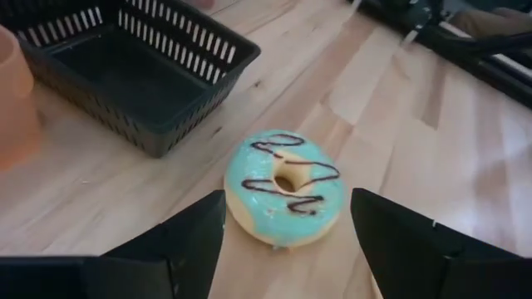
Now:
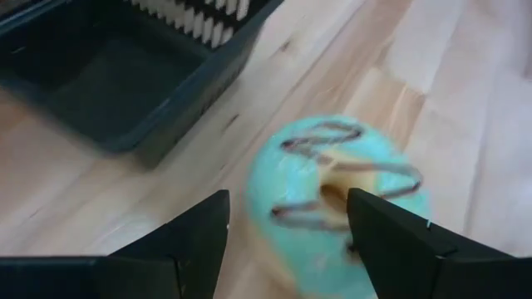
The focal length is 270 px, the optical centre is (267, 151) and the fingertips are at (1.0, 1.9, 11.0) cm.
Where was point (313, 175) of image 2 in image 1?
[270, 164]
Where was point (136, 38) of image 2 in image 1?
[150, 67]
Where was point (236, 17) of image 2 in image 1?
[224, 62]
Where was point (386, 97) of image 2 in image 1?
[326, 125]
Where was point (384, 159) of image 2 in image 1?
[316, 158]
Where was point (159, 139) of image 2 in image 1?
[172, 135]
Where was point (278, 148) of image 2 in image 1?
[248, 146]
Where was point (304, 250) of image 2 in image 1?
[262, 206]
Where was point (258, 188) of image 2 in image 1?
[235, 169]
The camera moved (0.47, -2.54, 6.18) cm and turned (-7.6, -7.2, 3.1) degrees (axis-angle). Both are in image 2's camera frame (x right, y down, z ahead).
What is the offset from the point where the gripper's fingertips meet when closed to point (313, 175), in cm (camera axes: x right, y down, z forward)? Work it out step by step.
Same point in image 1: (270, 164)
Lens distortion: small
With the camera's turn undone = (270, 164) rotated by (7.6, 7.2, -3.1) degrees = (304, 127)
Shift in y = 127 - 175 = -48 px
Pixels from centre = 127 - 151 = -24 px
Depth = (focal length * move down - pixels from centre * move ahead) / shift = (270 * (-2.54) - (-24) * 6.18) / (-48) = (-685.8 - (-148.32)) / (-48) = -537.48 / (-48) = 11.2 cm
Right of the camera = (x - centre x) * depth / focal length = (313 - 267) * 11.2 / 270 = 1.9 cm
Down from the camera = (y - centre y) * depth / focal length = (175 - 151) * 11.2 / 270 = 1.0 cm
Offset = (right, down, depth) - fingertips = (1.9, 1.0, 11.2) - (1.0, 1.9, 11.0) = (0.9, -0.9, 0.2) cm
Between the fingers? maybe
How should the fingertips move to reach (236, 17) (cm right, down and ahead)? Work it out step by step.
Same point in image 1: (224, 62)
Lens distortion: small
With the camera's turn undone = (224, 62) rotated by (7.6, 7.2, -3.1) degrees = (251, 23)
Shift in x = 251 - 236 = 15 px
Pixels from centre = 251 - 267 = -16 px
Depth = (focal length * move right - pixels from centre * move ahead) / shift = (270 * 0.47 - (-16) * 6.18) / 15 = (126.9 - (-98.88)) / 15 = 225.78 / 15 = 15.1 cm
Right of the camera = (x - centre x) * depth / focal length = (236 - 267) * 15.1 / 270 = -1.7 cm
Down from the camera = (y - centre y) * depth / focal length = (17 - 151) * 15.1 / 270 = -7.5 cm
Offset = (right, down, depth) - fingertips = (-1.7, -7.5, 15.1) - (1.0, 1.9, 11.0) = (-2.7, -9.4, 4.1) cm
Between the fingers? no
